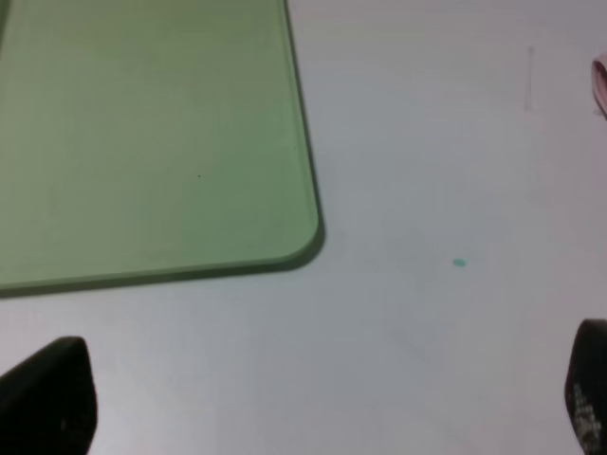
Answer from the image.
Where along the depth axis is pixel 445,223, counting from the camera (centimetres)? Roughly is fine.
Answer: I'd estimate 42 centimetres.
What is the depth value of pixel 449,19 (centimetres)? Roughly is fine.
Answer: The camera is 56 centimetres from pixel 449,19.
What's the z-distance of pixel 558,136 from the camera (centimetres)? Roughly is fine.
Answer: Depth: 47 centimetres.
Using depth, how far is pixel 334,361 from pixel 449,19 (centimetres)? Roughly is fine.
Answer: The distance is about 36 centimetres.
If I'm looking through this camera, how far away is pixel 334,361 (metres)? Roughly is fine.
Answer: Depth: 0.37 metres.
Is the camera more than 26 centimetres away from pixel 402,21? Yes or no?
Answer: Yes
